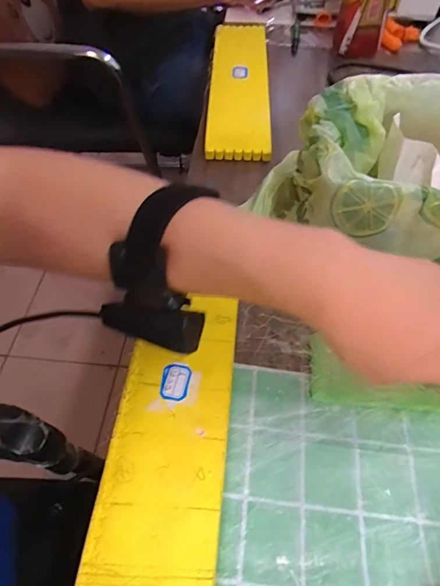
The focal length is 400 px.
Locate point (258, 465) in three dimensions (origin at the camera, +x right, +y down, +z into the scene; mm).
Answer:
(27, 122, 284)

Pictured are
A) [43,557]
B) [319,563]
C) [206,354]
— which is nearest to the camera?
[319,563]

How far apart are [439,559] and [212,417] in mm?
168

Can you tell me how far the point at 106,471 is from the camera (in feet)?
0.896

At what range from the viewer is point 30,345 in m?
1.163

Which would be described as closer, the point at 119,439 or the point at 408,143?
the point at 119,439

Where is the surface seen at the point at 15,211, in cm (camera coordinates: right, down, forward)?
(-12.9, -5.1, 25.4)

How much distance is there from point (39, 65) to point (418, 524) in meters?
0.935

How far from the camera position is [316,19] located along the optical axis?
71.6 cm

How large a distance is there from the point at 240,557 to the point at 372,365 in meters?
0.147

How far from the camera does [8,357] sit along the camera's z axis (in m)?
1.066

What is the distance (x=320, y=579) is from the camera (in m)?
0.246

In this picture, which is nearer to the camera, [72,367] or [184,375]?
[184,375]

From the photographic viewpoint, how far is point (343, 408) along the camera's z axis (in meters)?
0.304

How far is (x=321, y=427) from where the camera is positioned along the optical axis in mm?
299

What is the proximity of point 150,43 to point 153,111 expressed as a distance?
0.152 m

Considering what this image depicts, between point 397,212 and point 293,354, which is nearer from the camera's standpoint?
point 397,212

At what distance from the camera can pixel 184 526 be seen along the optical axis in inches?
9.96

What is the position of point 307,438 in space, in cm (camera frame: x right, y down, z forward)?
(6.4, 10.6, 29.4)

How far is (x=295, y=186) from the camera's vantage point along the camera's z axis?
0.387 meters

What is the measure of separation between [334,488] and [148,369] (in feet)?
0.524

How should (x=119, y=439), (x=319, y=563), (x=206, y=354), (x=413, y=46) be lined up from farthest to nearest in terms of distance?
1. (x=413, y=46)
2. (x=206, y=354)
3. (x=119, y=439)
4. (x=319, y=563)

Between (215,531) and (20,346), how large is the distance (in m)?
1.066
